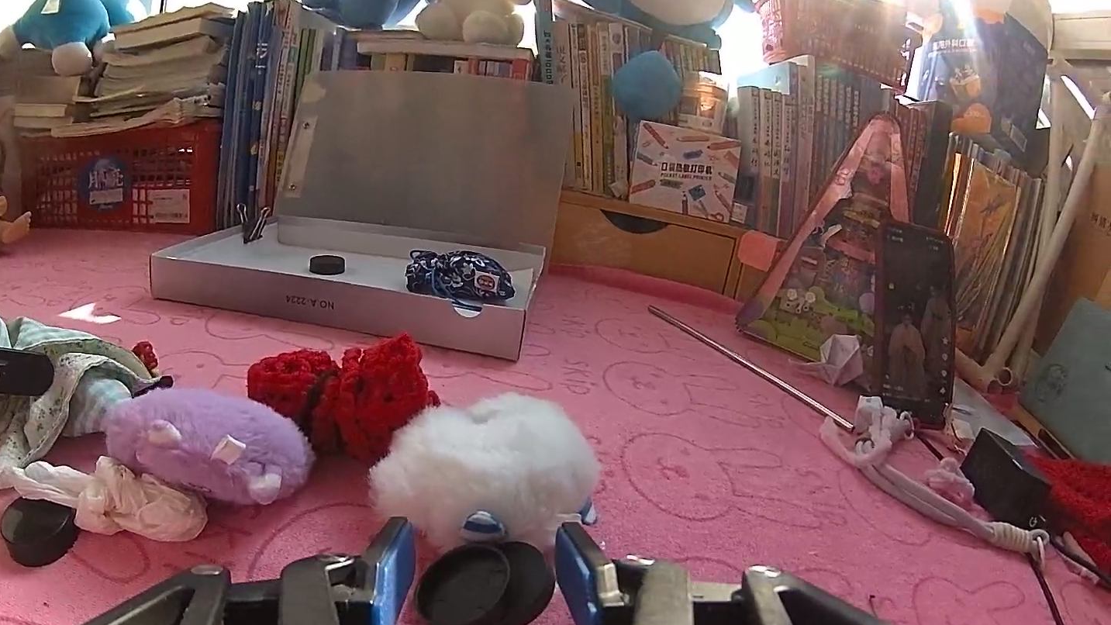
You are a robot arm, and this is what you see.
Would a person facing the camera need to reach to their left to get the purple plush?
No
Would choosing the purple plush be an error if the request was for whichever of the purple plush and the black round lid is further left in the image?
No
